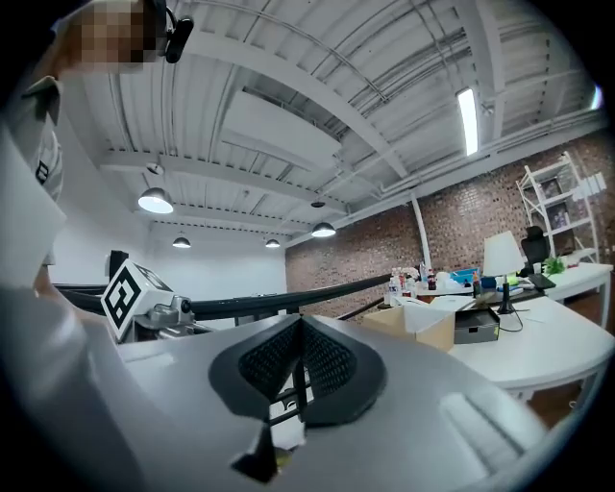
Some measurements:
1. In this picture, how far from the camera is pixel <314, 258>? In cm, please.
~527.1 centimetres.
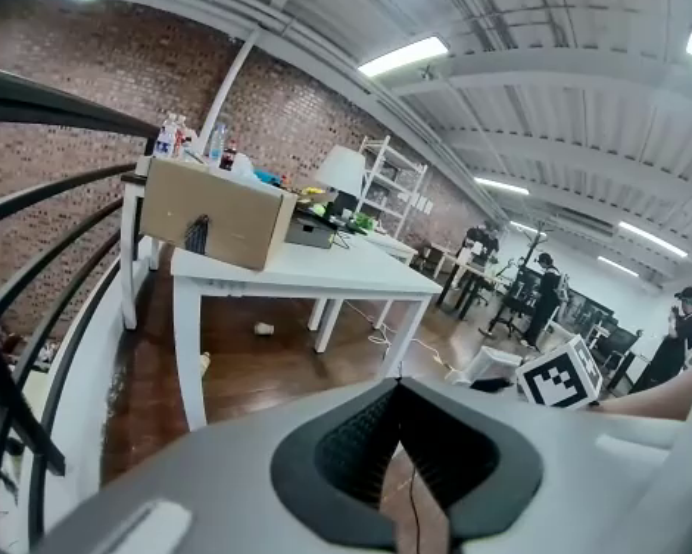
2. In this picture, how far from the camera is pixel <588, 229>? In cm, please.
~300.3 centimetres.
